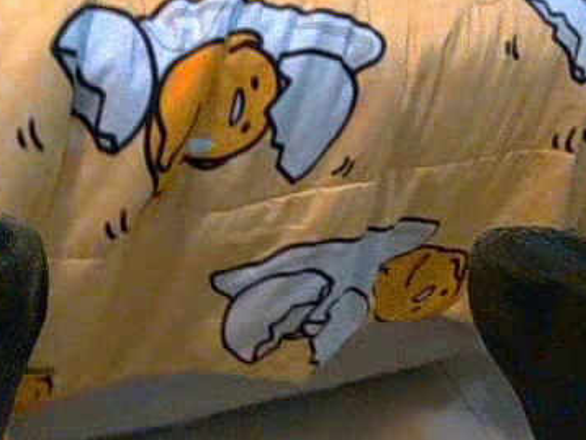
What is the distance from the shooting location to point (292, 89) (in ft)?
1.825

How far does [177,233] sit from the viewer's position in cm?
56.3

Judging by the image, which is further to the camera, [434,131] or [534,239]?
[434,131]

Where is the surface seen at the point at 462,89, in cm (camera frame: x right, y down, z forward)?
(15.9, -12.5, 65.2)

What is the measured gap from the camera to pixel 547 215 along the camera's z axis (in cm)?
75.0

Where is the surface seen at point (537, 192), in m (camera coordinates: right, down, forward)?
(0.260, -0.031, 0.751)

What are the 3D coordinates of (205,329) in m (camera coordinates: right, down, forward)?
(-0.085, 0.105, 0.639)

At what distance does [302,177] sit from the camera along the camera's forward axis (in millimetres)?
594

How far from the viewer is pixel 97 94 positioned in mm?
479

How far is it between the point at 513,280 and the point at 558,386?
15 millimetres

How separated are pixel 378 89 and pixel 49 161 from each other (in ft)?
0.967

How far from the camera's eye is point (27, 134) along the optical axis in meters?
0.453

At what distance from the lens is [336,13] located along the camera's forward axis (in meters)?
0.572

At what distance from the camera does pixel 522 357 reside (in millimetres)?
96

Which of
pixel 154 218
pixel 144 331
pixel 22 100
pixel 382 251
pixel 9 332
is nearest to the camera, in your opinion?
pixel 9 332

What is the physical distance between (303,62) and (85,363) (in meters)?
0.332

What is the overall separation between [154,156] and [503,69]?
0.362m

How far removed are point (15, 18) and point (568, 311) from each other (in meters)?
0.460

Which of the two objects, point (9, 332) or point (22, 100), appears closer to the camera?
point (9, 332)

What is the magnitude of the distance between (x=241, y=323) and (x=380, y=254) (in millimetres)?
164

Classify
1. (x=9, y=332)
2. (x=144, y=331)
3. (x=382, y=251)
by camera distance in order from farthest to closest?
(x=382, y=251) > (x=144, y=331) > (x=9, y=332)

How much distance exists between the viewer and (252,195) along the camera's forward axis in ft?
1.866

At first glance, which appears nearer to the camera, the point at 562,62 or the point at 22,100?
the point at 22,100
